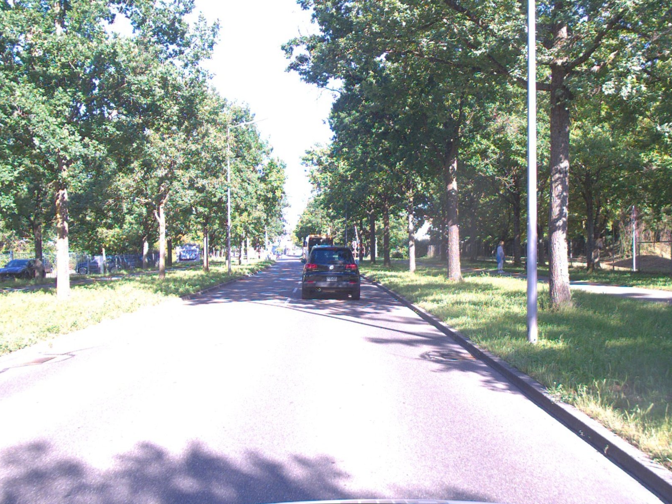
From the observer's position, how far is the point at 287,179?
55115 millimetres

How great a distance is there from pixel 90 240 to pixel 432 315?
131 feet

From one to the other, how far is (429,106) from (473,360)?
32.7ft

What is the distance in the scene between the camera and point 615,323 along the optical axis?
458 inches

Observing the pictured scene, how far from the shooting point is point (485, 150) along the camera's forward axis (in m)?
25.6

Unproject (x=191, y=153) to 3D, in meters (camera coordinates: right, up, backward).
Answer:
(-7.21, 4.71, -34.19)

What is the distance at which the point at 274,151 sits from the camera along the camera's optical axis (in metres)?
54.5

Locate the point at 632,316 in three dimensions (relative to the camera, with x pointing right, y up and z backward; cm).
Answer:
(552, -115, -1247)

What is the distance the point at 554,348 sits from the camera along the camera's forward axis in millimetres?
8672

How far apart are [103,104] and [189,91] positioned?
9.38 feet

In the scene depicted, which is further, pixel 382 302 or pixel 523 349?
pixel 382 302

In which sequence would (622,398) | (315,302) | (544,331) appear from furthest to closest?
(315,302)
(544,331)
(622,398)

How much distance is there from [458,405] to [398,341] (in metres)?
4.75

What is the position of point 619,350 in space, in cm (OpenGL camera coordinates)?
(374, -124, -882)

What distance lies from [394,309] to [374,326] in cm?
434

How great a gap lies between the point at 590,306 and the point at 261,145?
138 ft

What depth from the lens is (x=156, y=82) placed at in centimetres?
1705

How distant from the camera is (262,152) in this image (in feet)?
147

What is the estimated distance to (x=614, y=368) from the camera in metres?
7.79

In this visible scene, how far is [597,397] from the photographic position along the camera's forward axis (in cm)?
633

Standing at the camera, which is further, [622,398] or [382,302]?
[382,302]

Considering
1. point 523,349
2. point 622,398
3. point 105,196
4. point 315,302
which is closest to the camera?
point 622,398

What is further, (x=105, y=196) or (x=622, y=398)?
(x=105, y=196)
